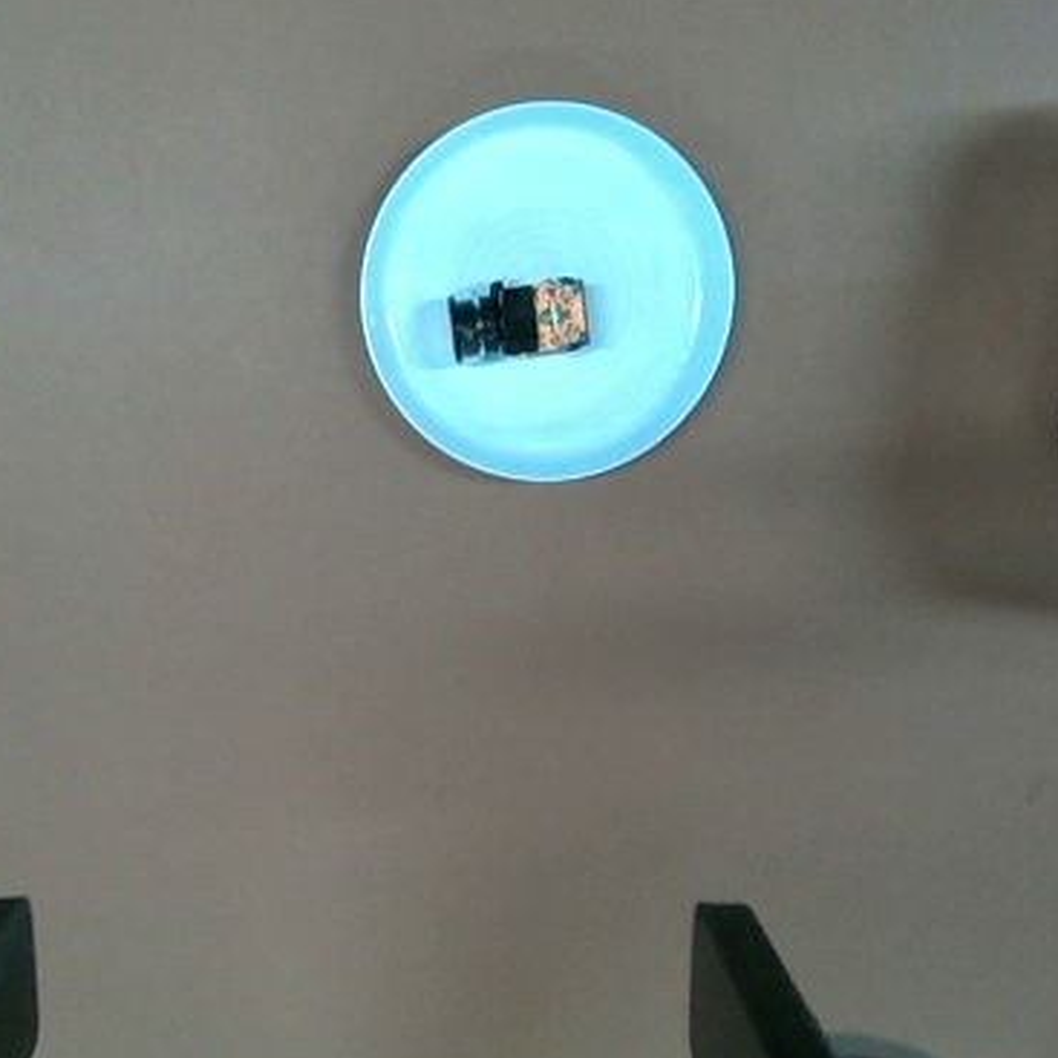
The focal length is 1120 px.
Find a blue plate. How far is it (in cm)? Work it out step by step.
Position in the image: (534, 191)
Endpoints: (547, 102), (547, 479)
Apparent size = 479 - 102 = 377 px
Physical size ≈ 18.6 cm
Depth = focal length · physical size / apparent size = 1120 · 18.6 / 377 = 55.3 cm
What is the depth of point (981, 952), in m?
0.640
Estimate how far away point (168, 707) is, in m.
0.614
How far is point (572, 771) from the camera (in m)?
0.621
